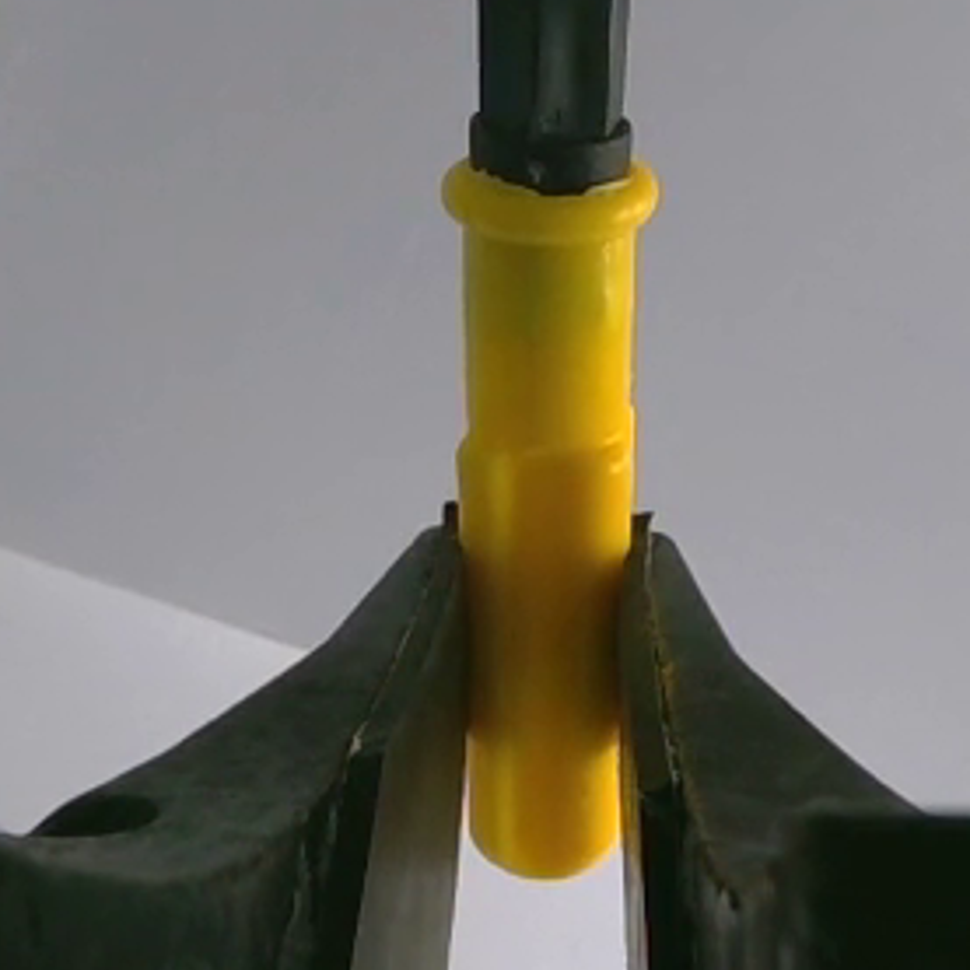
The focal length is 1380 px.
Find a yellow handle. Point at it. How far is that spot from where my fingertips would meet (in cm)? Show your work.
Where the fingertips would meet: pixel (545, 556), depth ≈ 14.9 cm
Yellow handle: pixel (548, 460), depth ≈ 12.6 cm
Forward = object depth − fingertip depth = 12.6 − 14.9 = -2.3 cm
Right of the fingertips ≈ 0.1 cm
Down from the fingertips ≈ -1.2 cm
Straight-line distance = √(forward² + right² + down²) = √((-2.3)² + 0.1² + (-1.2)²) = 2.6 cm
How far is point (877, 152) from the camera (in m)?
0.71
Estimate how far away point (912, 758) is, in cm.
91.6
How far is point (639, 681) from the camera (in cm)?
10.2
